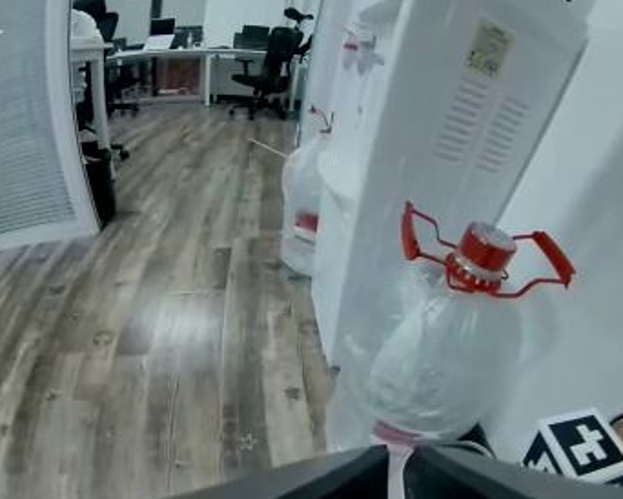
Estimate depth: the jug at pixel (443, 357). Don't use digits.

twenty-five centimetres

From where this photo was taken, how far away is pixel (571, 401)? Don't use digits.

twenty-five centimetres

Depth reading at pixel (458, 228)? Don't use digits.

forty-five centimetres

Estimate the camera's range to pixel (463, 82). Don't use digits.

thirty-two centimetres

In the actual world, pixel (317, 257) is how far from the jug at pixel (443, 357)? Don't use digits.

fifty-four centimetres

